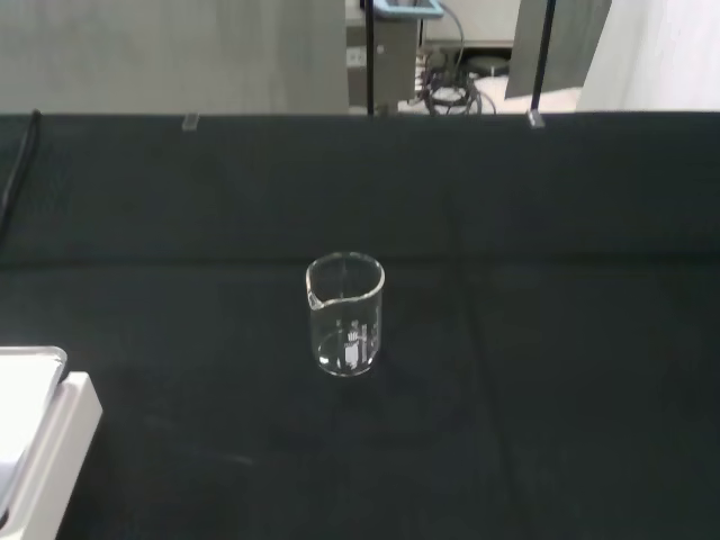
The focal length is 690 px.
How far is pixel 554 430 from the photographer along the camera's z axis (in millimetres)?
580

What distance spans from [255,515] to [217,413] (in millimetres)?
105

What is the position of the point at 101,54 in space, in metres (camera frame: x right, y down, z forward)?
(-0.540, -0.449, 1.435)

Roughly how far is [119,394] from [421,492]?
27.7cm

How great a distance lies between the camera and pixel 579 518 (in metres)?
0.520

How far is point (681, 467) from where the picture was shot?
0.552m

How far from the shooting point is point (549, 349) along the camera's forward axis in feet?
2.130

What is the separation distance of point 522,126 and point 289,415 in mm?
569

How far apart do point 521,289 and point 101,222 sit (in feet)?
1.569

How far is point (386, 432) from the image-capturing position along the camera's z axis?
57.8 cm

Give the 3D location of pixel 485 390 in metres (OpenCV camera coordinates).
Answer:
(0.109, 0.107, 0.611)

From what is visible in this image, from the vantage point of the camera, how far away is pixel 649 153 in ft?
2.975

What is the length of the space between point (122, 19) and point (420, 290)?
3.356 ft

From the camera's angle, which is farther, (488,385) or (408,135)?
(408,135)

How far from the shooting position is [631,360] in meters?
0.638

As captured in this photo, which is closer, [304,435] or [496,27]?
[304,435]

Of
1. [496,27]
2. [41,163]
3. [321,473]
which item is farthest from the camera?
[496,27]

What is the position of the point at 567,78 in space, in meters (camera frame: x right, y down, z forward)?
(0.576, -0.546, 1.954)

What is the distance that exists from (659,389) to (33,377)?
52.1 centimetres

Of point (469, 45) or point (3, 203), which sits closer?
point (3, 203)

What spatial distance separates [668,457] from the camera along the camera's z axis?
0.560m

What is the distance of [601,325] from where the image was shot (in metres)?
0.672

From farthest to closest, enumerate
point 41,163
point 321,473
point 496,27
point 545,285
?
point 496,27
point 41,163
point 545,285
point 321,473
